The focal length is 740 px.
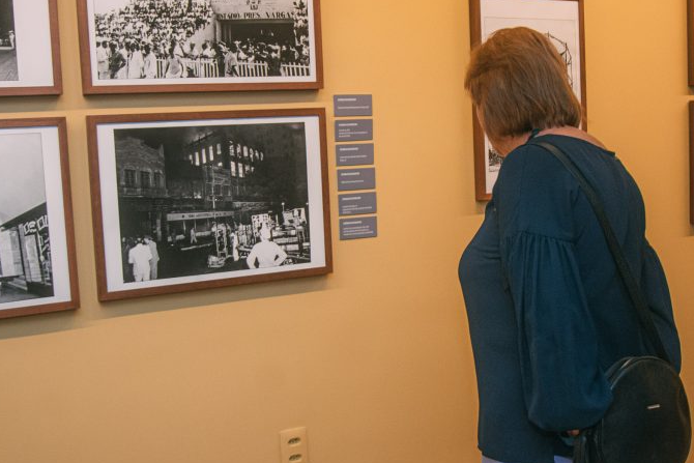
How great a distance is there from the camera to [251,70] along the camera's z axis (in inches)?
85.7

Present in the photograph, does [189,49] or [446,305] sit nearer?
[189,49]

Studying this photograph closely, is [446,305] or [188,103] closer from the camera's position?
[188,103]

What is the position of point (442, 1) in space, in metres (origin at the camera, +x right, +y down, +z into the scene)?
(0.32, -0.78, 2.44)

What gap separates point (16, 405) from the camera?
6.77ft

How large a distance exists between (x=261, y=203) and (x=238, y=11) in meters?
0.57

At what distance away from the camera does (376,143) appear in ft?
7.84

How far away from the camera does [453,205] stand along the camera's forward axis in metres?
2.53

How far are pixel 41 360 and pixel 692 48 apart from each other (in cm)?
257

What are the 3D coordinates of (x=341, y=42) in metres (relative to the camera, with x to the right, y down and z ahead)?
(-0.02, -0.60, 2.31)

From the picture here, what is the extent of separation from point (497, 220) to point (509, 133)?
0.21 m

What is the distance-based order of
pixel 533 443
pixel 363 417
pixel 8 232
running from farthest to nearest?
pixel 363 417 → pixel 8 232 → pixel 533 443

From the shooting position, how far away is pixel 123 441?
2.18m

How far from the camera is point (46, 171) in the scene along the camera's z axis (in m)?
2.00

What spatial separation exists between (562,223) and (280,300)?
112 centimetres

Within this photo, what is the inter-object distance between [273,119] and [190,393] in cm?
84

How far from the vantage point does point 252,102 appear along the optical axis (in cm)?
222

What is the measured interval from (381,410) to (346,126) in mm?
941

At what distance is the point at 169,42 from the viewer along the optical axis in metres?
2.08

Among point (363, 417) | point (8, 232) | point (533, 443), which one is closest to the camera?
point (533, 443)

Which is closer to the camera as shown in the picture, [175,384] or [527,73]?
[527,73]

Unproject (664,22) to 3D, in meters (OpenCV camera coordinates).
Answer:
(1.26, -0.83, 2.83)

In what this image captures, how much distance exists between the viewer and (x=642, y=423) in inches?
58.0
